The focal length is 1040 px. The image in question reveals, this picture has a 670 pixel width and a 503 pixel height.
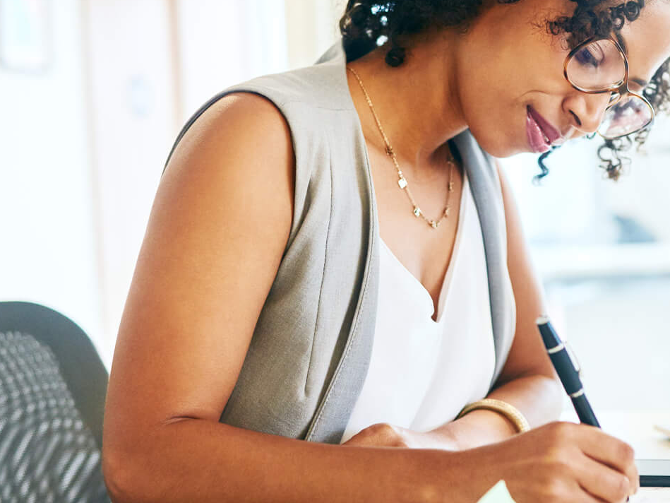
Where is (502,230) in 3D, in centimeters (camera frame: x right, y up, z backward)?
(20, 2, -120)

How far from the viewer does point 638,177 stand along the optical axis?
276cm

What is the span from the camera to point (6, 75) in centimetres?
355

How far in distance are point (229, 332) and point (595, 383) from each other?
2176 mm

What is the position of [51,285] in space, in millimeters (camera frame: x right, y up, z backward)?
(-963, -118, -3713)

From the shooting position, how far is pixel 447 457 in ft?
2.58

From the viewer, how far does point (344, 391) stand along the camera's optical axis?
0.96 metres

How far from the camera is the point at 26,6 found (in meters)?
3.61

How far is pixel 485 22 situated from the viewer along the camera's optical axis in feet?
3.51

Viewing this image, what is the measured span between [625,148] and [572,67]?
1.42 feet

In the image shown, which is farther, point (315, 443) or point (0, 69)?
point (0, 69)

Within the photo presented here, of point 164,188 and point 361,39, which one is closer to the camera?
point 164,188

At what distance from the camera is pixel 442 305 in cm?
109

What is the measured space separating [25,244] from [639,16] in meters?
2.93

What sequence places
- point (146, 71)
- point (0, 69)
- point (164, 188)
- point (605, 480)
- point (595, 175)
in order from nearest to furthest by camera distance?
point (605, 480), point (164, 188), point (595, 175), point (0, 69), point (146, 71)

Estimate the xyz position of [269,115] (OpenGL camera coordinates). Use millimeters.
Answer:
(-57, 121, -941)

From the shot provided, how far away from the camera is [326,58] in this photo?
46.1 inches

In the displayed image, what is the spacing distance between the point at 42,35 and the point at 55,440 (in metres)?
2.77

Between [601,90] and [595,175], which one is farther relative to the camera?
[595,175]

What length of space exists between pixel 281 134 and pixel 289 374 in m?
0.21

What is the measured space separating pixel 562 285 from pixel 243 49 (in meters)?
1.89

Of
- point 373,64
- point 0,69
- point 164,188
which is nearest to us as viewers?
point 164,188

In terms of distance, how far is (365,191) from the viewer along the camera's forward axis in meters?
0.99
